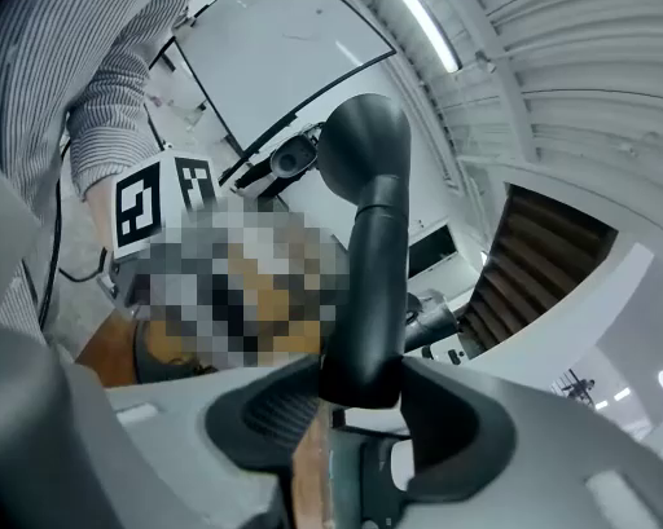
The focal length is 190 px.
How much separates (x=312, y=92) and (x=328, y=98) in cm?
234.9

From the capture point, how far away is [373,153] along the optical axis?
0.130 metres

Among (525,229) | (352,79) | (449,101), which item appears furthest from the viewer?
(352,79)

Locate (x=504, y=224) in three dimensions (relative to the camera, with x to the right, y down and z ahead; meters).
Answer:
(2.093, -0.491, 1.813)

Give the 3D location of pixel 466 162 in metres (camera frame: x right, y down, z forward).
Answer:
(1.758, -1.375, 2.030)

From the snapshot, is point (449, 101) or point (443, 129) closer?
point (449, 101)

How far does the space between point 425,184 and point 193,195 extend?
3652 mm

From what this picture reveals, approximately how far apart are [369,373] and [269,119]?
1.099 meters

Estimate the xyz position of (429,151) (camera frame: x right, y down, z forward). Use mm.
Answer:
(1597, -1914, 2744)

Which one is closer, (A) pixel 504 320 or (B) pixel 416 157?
(A) pixel 504 320

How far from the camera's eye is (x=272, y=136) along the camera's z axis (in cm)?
84.8

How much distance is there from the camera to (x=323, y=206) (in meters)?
3.301

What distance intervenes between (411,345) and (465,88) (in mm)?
3247

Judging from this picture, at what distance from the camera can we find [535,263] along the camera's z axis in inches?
55.37

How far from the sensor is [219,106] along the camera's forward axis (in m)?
0.822

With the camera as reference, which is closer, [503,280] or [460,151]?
[503,280]

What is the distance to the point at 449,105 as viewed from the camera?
6.297 feet

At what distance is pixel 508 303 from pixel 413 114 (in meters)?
3.155

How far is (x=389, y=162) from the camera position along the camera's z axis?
0.426 ft

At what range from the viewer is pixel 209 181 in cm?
15.5

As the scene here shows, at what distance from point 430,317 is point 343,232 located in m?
2.119

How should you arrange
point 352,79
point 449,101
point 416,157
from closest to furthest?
point 449,101
point 352,79
point 416,157

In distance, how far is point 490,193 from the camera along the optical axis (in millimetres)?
2149
